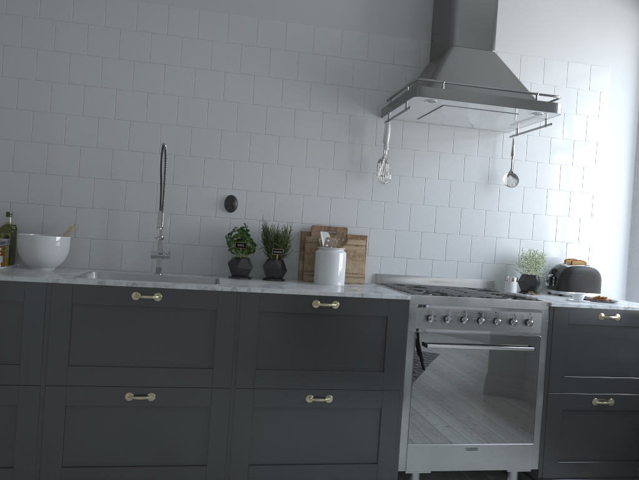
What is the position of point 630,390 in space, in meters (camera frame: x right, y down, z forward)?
(1.69, 0.82, 3.01)

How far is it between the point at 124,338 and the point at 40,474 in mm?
686

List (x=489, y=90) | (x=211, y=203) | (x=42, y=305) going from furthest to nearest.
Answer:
1. (x=211, y=203)
2. (x=489, y=90)
3. (x=42, y=305)

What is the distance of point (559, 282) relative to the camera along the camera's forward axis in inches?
133

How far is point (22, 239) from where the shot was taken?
9.04 feet

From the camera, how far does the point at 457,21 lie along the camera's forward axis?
122 inches

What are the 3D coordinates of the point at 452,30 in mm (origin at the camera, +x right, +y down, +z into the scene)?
(747, -1174, 3102)

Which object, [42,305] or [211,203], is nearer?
[42,305]

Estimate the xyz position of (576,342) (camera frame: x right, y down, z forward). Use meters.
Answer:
(1.37, 0.55, 2.95)

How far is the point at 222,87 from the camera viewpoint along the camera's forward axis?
317 cm

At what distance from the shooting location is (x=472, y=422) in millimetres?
2840

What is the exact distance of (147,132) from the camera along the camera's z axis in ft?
10.2

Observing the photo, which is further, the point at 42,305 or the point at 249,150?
the point at 249,150

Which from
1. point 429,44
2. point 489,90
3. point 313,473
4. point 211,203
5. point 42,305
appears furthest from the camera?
point 429,44

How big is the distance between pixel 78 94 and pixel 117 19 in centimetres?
47

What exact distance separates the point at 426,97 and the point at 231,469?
2.05 meters

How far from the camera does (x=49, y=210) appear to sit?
9.88 ft

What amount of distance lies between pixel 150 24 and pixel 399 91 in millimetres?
1442

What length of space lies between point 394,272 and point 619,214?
1.61 m

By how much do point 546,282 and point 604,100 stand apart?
126cm

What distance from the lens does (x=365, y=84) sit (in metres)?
3.33

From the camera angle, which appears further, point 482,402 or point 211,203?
point 211,203

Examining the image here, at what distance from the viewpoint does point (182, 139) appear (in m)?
3.14
